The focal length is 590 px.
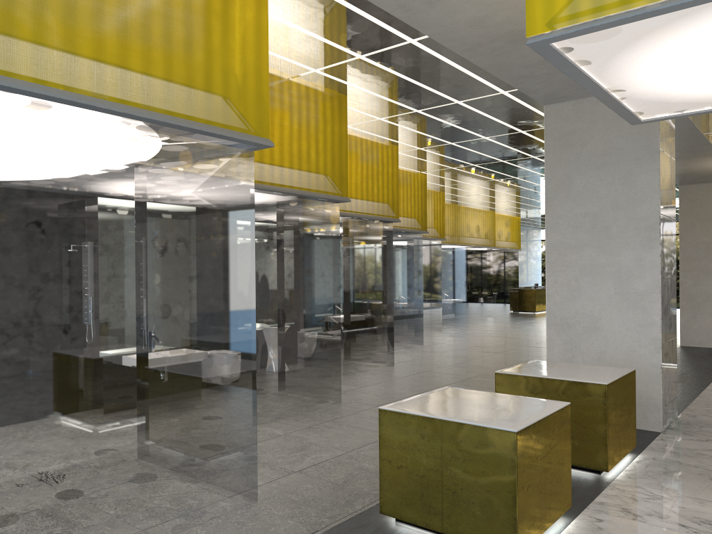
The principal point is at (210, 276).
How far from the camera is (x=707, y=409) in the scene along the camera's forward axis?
10604 millimetres

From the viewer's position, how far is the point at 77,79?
15.7 ft

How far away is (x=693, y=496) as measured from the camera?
653cm

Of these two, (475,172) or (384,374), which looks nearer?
(384,374)

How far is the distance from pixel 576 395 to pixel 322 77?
6.33 meters

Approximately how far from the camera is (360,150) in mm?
14615

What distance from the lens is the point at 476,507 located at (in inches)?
204

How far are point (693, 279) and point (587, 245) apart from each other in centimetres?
1380

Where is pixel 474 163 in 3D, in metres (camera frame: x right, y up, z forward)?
(8.17, 3.51, 18.43)

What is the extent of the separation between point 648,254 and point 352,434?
540 centimetres

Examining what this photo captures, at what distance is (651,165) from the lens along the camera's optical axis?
9.20 meters

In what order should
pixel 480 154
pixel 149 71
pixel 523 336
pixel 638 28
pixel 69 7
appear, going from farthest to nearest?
1. pixel 523 336
2. pixel 480 154
3. pixel 149 71
4. pixel 69 7
5. pixel 638 28

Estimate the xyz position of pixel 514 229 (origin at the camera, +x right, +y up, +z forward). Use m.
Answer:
(18.22, 2.79, 35.74)

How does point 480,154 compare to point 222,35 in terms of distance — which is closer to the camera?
point 222,35

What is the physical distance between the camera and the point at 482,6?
6439mm

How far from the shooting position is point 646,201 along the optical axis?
9.25 metres

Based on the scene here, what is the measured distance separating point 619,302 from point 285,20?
6.91 m

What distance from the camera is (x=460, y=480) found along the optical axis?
17.3 ft

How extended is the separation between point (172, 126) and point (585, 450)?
6.22 meters

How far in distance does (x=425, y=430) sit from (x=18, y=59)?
4710 mm

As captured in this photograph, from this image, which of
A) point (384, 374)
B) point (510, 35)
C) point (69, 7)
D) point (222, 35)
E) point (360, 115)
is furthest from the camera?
point (384, 374)

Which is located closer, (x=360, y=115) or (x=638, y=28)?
(x=638, y=28)

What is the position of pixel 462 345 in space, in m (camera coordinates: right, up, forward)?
(8.54, -2.38, 20.22)
